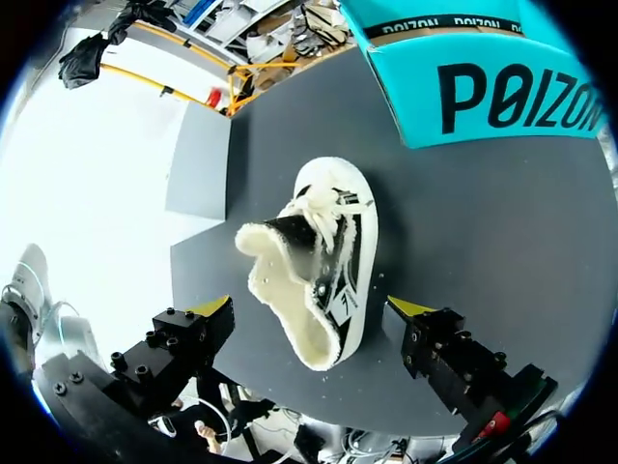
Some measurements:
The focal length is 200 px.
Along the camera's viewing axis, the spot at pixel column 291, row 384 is 27.5 centimeters out.
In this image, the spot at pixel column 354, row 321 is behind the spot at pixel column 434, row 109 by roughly 6.4 centimeters.
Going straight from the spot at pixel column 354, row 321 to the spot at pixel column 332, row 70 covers 41.3 centimeters.
